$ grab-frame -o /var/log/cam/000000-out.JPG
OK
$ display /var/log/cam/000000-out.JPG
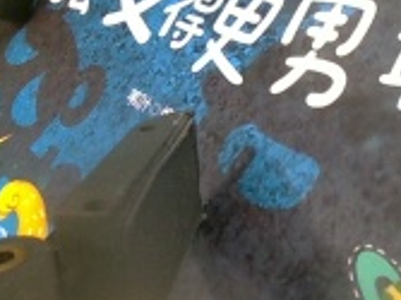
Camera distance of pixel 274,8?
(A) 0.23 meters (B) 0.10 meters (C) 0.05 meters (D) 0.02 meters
B
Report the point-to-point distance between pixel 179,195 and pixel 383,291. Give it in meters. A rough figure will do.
0.03 meters
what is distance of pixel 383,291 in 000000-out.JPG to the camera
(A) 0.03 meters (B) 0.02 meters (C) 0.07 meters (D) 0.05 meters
C
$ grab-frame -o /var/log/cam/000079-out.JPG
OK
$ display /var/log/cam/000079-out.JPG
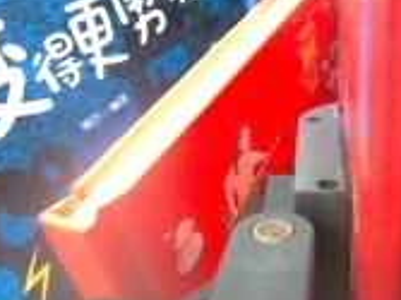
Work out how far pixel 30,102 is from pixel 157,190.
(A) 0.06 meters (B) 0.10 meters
B
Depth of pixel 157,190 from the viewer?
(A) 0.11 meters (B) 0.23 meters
A
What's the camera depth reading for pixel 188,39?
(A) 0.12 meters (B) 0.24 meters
B
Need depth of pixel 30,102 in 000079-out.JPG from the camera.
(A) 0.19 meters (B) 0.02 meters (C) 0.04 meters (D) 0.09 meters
A
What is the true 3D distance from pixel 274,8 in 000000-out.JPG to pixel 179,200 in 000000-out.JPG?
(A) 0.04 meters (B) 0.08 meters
A
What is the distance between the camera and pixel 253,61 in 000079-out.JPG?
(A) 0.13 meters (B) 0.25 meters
A
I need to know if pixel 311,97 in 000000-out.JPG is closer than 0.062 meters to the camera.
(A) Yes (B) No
B
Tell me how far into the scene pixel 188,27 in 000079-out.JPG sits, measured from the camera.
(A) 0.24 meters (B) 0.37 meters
A
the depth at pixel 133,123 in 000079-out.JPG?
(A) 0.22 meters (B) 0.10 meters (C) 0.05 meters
A
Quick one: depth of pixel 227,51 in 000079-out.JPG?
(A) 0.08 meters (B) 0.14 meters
B
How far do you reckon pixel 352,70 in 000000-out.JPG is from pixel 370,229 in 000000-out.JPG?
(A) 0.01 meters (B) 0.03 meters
B
